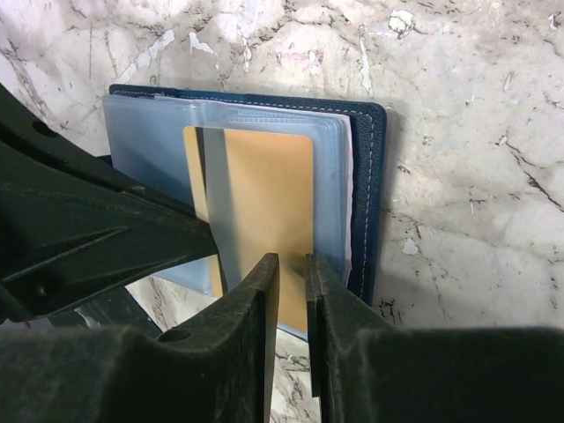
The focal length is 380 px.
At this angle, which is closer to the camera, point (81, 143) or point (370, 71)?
point (370, 71)

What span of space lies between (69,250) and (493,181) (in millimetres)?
154

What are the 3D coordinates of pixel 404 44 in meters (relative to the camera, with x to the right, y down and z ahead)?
(0.039, -0.053, 0.118)

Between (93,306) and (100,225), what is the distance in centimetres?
19.3

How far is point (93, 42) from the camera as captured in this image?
23.4 cm

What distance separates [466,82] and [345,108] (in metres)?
0.04

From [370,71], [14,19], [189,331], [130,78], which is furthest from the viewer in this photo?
[14,19]

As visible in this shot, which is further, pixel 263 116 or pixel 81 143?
pixel 81 143

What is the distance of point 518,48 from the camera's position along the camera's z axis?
0.10 meters

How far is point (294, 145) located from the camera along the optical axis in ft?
0.45

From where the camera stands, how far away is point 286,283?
0.527 ft

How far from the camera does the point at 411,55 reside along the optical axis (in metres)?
0.12

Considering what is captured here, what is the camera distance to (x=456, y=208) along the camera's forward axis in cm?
11.7

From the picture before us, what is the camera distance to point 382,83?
12.5 cm

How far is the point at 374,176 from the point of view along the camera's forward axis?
0.13 m

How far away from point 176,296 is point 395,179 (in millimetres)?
158

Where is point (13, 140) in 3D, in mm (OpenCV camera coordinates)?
(-98, -26, 146)

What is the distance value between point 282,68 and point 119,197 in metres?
0.08

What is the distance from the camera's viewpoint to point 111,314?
300 millimetres

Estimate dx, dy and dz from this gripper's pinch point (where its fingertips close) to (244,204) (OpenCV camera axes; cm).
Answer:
(-2.0, -2.2, 0.9)

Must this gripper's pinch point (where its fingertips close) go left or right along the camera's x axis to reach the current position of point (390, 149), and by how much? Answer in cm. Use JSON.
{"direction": "right", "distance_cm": 3.2}

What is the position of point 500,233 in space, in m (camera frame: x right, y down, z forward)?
(0.066, 0.007, 0.110)

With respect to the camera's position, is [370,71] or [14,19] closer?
[370,71]

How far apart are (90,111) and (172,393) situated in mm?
254

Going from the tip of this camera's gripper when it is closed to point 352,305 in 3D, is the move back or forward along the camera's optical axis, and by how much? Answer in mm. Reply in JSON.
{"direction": "back", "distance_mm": 59}

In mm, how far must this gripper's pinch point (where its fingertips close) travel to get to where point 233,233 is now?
32

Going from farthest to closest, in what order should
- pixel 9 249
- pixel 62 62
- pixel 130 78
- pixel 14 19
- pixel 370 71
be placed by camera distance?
pixel 14 19 > pixel 62 62 > pixel 130 78 > pixel 9 249 > pixel 370 71
